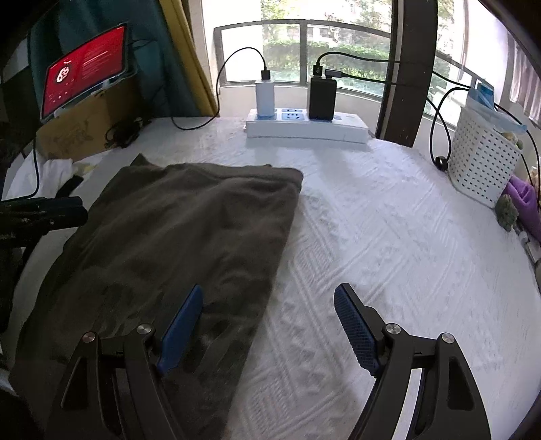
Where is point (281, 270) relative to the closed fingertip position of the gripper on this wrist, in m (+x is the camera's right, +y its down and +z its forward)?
(0.008, -0.008, 0.020)

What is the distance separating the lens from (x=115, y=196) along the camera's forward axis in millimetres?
180

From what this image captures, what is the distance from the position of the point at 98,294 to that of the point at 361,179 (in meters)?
0.28

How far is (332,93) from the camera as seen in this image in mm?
234

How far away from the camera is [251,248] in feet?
0.45

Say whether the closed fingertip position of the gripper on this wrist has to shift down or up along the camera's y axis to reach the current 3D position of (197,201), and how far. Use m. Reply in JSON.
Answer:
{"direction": "up", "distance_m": 0.061}

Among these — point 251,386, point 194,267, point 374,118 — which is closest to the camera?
point 251,386

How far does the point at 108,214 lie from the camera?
0.544 ft

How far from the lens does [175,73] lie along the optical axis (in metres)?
0.28

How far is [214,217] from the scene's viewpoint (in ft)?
0.50

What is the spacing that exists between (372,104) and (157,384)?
186.1cm

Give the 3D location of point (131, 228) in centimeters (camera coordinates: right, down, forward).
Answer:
(-12.1, -0.2, 15.4)

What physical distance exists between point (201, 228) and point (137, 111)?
425mm

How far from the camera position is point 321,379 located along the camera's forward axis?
0.327 ft

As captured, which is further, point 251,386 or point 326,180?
point 326,180

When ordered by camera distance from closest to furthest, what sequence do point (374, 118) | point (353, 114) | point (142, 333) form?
point (142, 333) < point (353, 114) < point (374, 118)

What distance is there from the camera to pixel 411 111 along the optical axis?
0.26 m

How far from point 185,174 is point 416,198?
254mm

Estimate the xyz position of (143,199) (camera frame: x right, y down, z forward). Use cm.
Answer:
(-12.3, -3.1, 17.7)

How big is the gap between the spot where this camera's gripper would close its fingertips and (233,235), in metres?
0.04

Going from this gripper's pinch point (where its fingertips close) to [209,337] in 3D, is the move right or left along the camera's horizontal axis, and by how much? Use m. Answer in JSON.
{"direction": "left", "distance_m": 0.034}

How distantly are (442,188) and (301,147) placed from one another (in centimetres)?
20.9

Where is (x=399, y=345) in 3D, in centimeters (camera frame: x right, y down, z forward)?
(5.1, 4.5, 6.1)

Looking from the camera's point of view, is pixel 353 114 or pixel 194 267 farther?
pixel 353 114

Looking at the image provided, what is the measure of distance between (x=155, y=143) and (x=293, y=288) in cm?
33.2

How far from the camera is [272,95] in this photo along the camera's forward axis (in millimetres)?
259

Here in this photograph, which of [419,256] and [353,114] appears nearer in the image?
[419,256]
